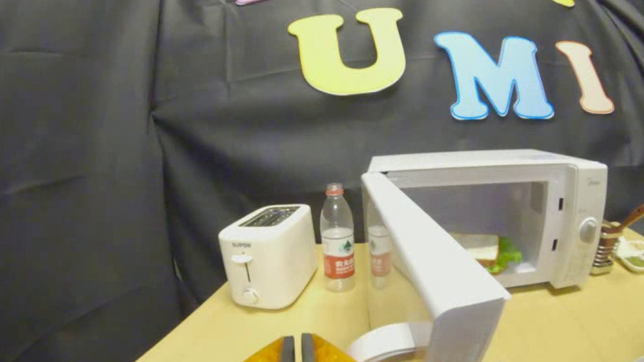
The real-world distance between the surface at [71, 204] and the surface at [150, 155] is approximately 327 mm.
The distance of the white two-slot toaster @ [268, 255] from the surface at [234, 214] is about 433 mm.
The white two-slot toaster @ [268, 255] lies at roughly 484 mm from the camera.
Of the two, the surface at [234, 214] and the surface at [245, 263], the farther is the surface at [234, 214].
The surface at [161, 151] lies at a distance from the surface at [159, 17] of about 627 mm.
